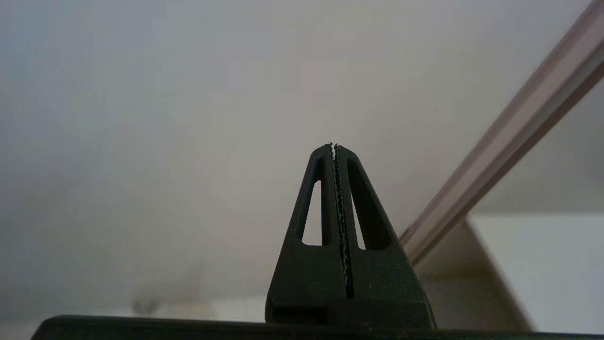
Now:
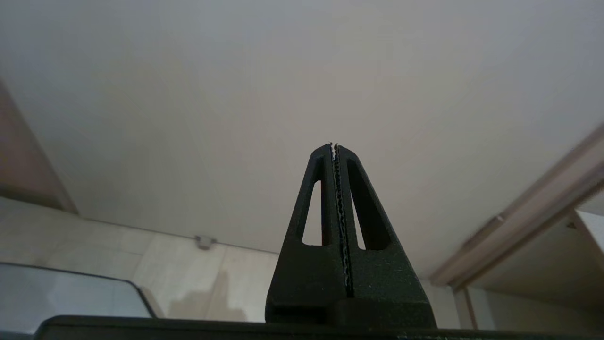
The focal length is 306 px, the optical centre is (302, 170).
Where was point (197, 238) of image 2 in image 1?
[135, 305]
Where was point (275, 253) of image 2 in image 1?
[220, 298]
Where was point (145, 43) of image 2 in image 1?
[18, 167]
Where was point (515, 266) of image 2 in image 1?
[430, 261]
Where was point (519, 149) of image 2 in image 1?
[412, 183]
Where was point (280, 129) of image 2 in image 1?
[194, 209]
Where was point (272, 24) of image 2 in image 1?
[159, 135]
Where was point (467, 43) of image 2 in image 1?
[348, 122]
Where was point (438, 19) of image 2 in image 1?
[318, 110]
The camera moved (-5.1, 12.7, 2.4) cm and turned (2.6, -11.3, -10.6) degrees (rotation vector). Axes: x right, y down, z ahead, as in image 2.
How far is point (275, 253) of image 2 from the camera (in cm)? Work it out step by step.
In image 1: (220, 298)
Lens distortion: small
Without the rotation = (220, 298) rotated by (-2.6, 11.3, 10.6) degrees = (258, 298)
Shift in y = 298 - 253 = 45 px
Pixels from centre = 298 - 170 = 128 px
Depth = (focal length * move down - pixels from centre * move ahead) / shift = (306 * 12.7 - 128 * 2.4) / 45 = (3886.2 - 307.2) / 45 = 3579 / 45 = 79.5 cm
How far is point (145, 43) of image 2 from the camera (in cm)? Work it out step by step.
In image 1: (18, 167)
Lens distortion: small
Without the rotation = (18, 167) rotated by (-2.6, 11.3, 10.6) degrees = (118, 141)
Shift in y = 141 - 43 = 98 px
Pixels from centre = 141 - 170 = -29 px
Depth = (focal length * move down - pixels from centre * move ahead) / shift = (306 * 12.7 - (-29) * 2.4) / 98 = (3886.2 - (-69.6)) / 98 = 3955.8 / 98 = 40.4 cm
